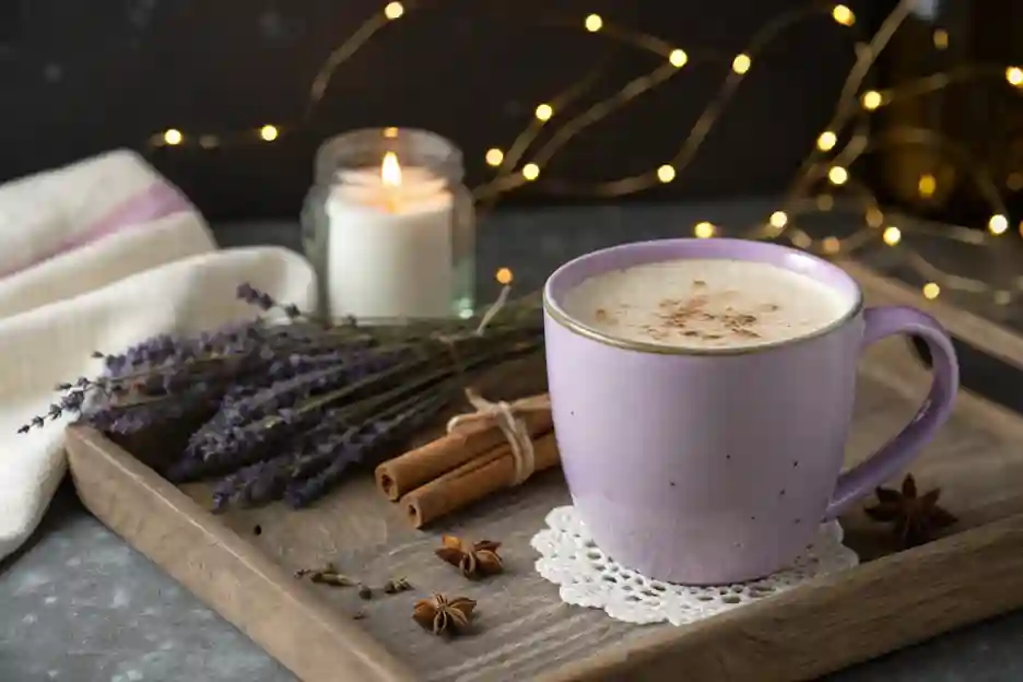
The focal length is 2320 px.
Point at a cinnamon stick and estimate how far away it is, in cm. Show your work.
Position in the image: (449, 455)
Opposite edges: (377, 483), (550, 413)
Span in pixels = sqrt((550 - 377)**2 + (483 - 413)**2) = 187 px
True span ~ 6.0 cm
Distance from the camera = focal length * true span / span in pixels = 2320 * 6.0 / 187 = 74.4 cm
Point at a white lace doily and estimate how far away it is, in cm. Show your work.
Position in the image: (655, 595)
Opposite edges: (537, 568), (855, 565)
Span in pixels = sqrt((855 - 537)**2 + (568 - 565)**2) = 318 px
True span ~ 9.4 cm
Distance from the camera = focal length * true span / span in pixels = 2320 * 9.4 / 318 = 68.6 cm
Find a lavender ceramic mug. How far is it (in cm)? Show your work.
Position in the image: (720, 423)
Opposite edges: (560, 446), (953, 394)
Span in pixels = sqrt((953 - 560)**2 + (446 - 394)**2) = 396 px
True span ~ 11.3 cm
Distance from the camera = focal length * true span / span in pixels = 2320 * 11.3 / 396 = 66.2 cm
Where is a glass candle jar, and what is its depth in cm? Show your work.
Position in the image: (391, 226)
Opposite edges: (369, 130), (411, 318)
Span in pixels = sqrt((411 - 369)**2 + (318 - 130)**2) = 193 px
True span ~ 7.2 cm
Distance from the camera = focal length * true span / span in pixels = 2320 * 7.2 / 193 = 86.5 cm
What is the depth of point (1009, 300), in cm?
93.0
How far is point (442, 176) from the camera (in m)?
0.882
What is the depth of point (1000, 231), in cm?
99.8
